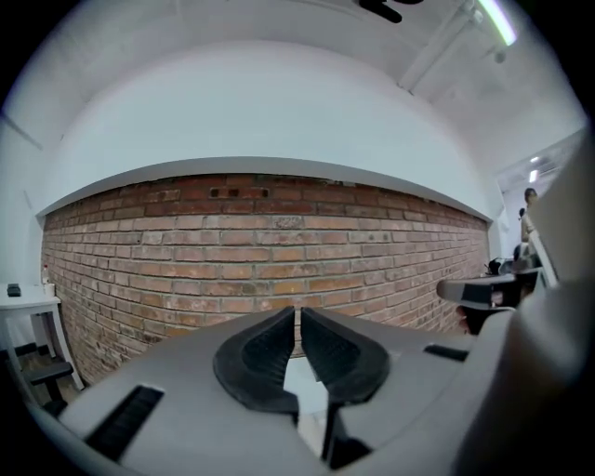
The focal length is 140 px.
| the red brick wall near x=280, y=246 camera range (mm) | 496 |
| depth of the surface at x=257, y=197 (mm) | 508 |
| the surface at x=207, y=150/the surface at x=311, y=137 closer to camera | surface at x=207, y=150 |
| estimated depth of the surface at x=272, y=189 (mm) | 524 |
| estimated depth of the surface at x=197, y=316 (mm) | 397 |
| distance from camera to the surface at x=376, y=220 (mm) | 594 |
